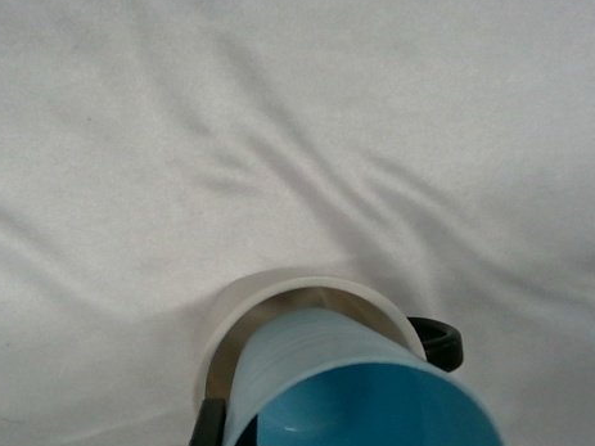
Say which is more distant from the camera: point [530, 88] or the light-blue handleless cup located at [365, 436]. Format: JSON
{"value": "point [530, 88]"}
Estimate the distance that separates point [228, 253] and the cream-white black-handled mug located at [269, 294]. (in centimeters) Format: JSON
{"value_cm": 6.6}
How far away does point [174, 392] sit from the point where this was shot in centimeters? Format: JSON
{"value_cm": 26.3}
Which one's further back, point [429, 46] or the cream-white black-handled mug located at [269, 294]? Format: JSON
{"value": "point [429, 46]"}
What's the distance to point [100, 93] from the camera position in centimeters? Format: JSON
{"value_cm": 25.8}
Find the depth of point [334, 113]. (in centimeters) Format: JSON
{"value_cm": 28.4}
